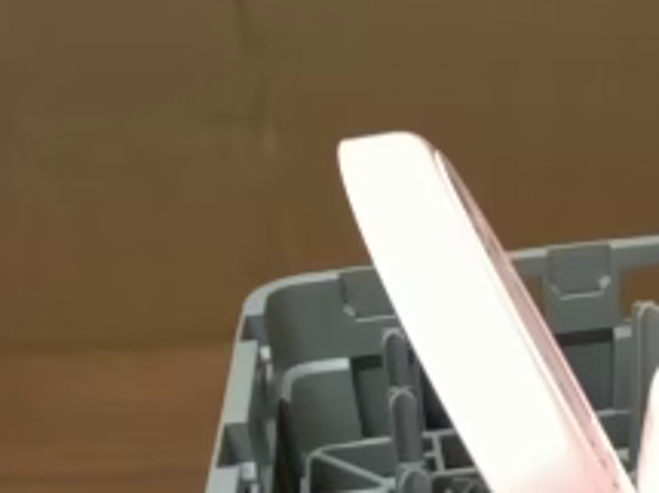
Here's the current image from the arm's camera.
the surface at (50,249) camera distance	665 millimetres.
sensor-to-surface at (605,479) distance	216 millimetres.
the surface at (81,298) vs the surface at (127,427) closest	The surface at (127,427).
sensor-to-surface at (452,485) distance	427 millimetres.
